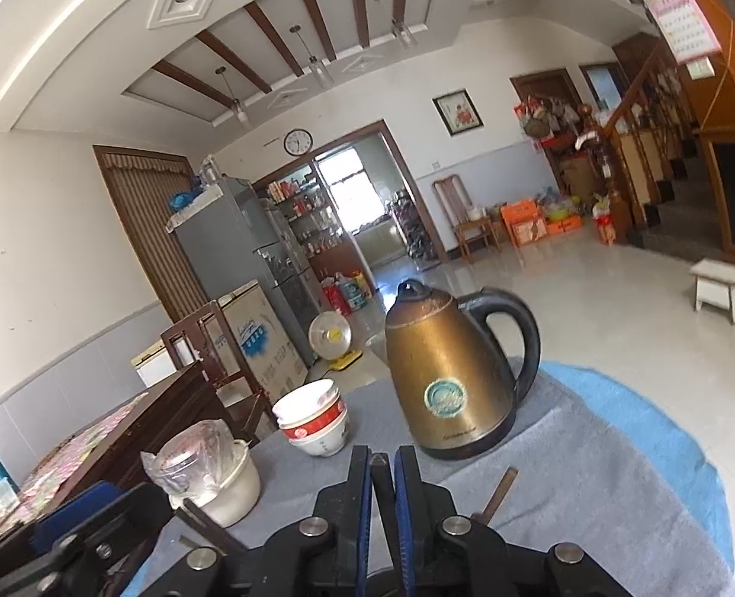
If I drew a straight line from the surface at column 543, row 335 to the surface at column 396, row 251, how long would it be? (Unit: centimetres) 334.1 centimetres.
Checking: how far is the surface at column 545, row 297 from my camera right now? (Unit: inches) 90.5 inches.
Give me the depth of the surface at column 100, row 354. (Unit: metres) 1.640 metres.
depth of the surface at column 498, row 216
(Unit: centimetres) 416.5 centimetres.
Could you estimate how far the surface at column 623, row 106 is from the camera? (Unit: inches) 83.7 inches.
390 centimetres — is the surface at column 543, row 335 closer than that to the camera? Yes.
